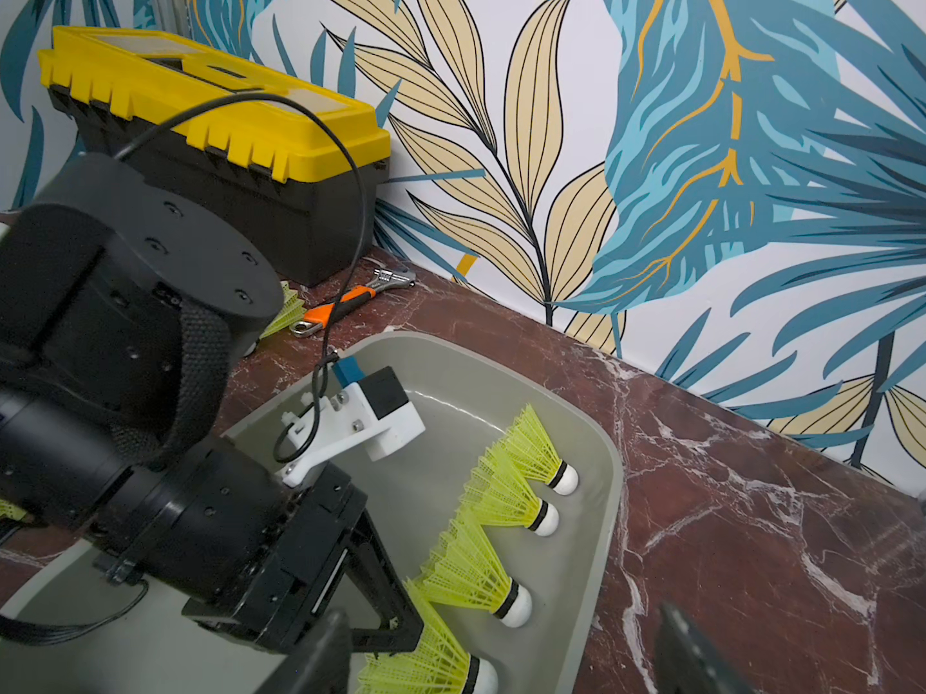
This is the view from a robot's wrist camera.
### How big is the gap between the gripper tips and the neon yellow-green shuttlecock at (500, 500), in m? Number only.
0.238

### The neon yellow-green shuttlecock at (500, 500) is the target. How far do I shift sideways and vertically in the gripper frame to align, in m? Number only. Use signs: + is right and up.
(-0.002, -0.135)

